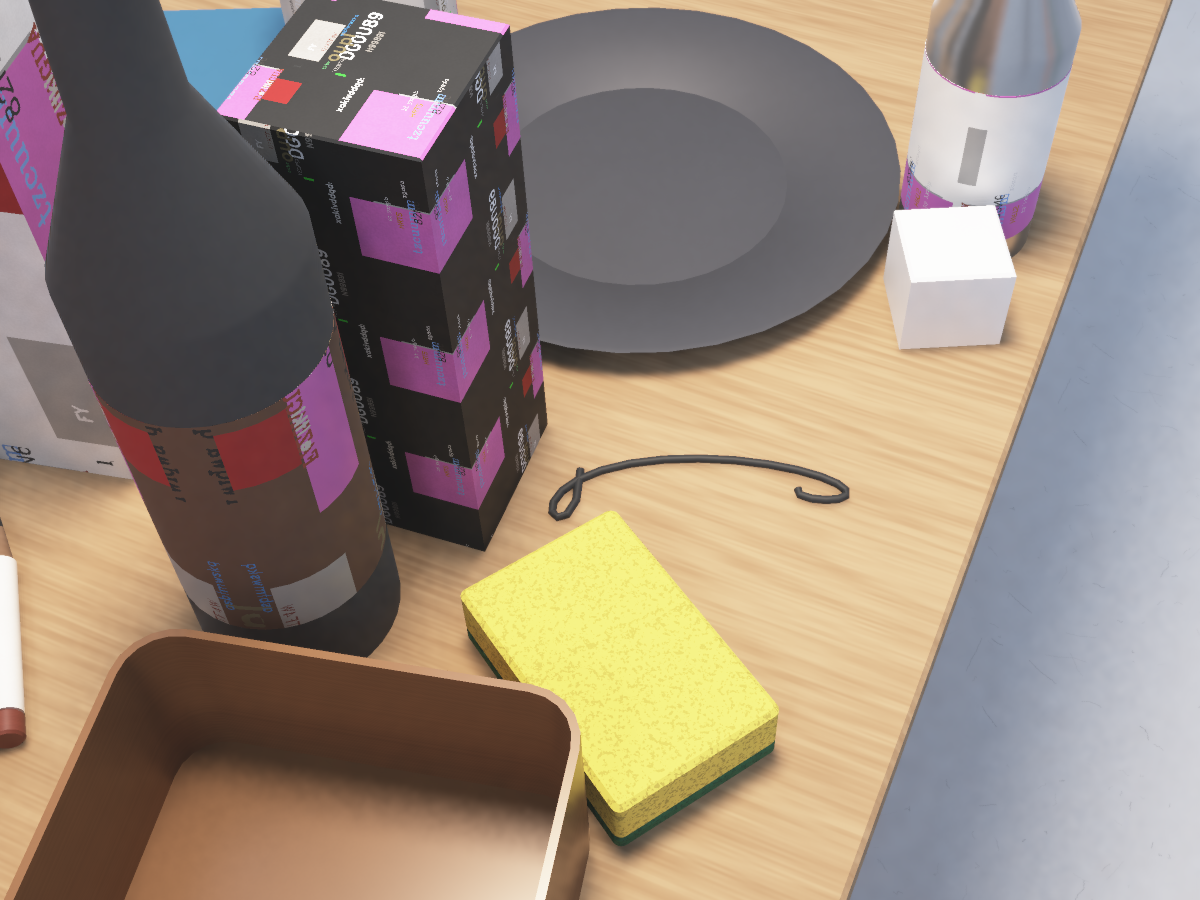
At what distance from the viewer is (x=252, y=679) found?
492 millimetres

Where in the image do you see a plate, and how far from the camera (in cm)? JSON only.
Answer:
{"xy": [691, 177], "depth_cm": 71.1}

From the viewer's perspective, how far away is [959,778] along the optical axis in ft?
3.91

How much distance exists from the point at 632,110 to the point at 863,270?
152mm

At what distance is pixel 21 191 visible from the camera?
0.49 metres

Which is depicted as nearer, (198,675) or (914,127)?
(198,675)

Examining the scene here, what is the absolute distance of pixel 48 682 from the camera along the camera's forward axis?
21.83 inches

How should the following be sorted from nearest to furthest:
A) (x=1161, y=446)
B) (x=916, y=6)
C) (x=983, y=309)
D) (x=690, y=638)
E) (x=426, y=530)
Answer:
(x=690, y=638)
(x=426, y=530)
(x=983, y=309)
(x=916, y=6)
(x=1161, y=446)

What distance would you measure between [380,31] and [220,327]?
12.1cm

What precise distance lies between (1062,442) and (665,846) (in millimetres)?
992

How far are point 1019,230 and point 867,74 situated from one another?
14.5cm

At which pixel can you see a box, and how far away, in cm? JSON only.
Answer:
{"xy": [415, 242], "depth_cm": 45.8}

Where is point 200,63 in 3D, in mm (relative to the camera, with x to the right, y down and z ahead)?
(-207, -200, 774)

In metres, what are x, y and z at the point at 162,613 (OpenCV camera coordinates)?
(-0.167, 0.063, 0.572)

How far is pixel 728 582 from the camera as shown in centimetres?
57.2

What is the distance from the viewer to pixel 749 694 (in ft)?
1.67

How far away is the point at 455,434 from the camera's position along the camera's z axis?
0.53 meters

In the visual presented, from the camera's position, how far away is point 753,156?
71.9 centimetres

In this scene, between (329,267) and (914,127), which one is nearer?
(329,267)
